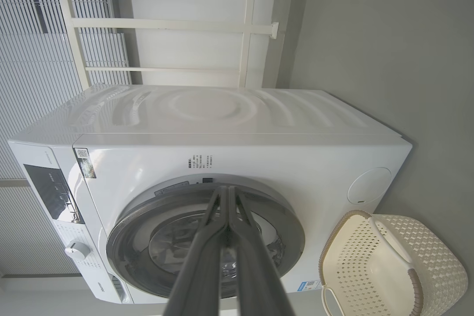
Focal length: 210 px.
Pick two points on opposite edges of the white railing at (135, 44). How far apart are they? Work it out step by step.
Real size ~ 83.7 cm
Edges: (70, 44), (249, 44)
Size in the image = 249 - 70 = 179 px
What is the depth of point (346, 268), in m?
0.609
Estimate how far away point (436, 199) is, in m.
0.427
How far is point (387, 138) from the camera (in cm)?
48.9
